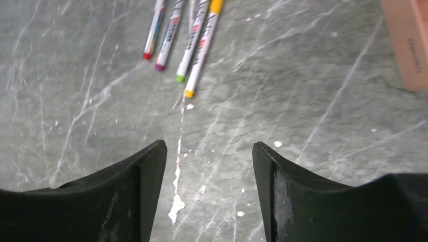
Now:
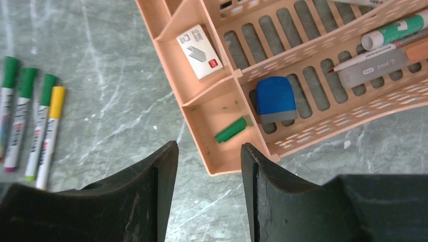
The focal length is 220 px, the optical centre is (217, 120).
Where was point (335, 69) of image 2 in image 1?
out of view
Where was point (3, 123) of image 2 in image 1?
[159, 16]
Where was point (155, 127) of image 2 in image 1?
[335, 34]
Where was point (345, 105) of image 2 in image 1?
out of view
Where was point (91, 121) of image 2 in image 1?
[254, 22]
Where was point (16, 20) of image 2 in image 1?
out of view
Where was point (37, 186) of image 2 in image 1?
[188, 87]
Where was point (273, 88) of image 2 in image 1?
out of view
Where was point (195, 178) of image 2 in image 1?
[378, 101]
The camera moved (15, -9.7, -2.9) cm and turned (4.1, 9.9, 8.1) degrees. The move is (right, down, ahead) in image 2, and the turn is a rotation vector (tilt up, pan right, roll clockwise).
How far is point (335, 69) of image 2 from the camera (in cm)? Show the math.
Match in image 1: out of view, so can't triangulate
Depth by eye ≈ 26.0 cm
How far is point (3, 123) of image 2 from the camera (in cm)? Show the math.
Match in image 1: (159, 16)
Lens distortion: small
Without the rotation = (159, 16) rotated by (-4.1, -9.9, -8.1) degrees = (105, 40)
Shift in x = 105 - 3 = 102 px
Pixels from centre = 105 - 217 = -112 px
Depth = (focal length * move right - pixels from centre * move ahead) / shift = (220 * 15 - (-112) * (-2.9)) / 102 = (3300 - 324.8) / 102 = 2975.2 / 102 = 29.2 cm
